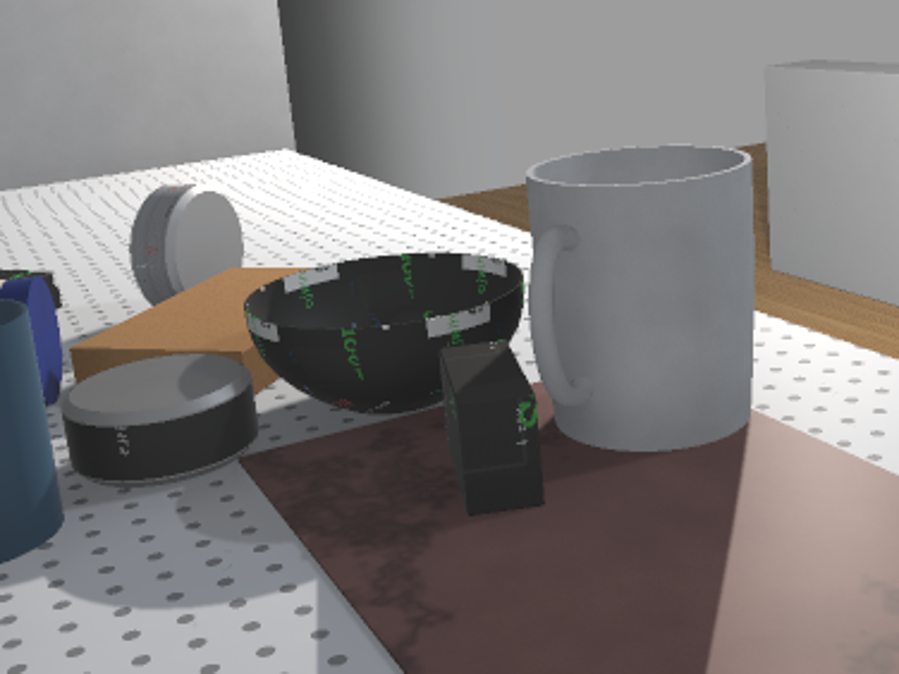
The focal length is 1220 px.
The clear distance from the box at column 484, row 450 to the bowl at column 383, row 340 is 1.5 cm.
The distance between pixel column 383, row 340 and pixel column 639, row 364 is 11.4 cm.
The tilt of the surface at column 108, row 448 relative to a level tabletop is 90°.
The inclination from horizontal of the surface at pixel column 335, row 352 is 81°.
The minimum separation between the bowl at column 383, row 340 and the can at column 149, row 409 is 0.9 cm.
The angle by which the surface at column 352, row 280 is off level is 81°.
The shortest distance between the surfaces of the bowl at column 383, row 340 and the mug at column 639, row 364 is 1.7 cm.
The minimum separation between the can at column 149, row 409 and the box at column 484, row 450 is 9.1 cm.
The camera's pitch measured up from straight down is 73°.
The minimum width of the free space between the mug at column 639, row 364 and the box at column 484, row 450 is 0.7 cm.
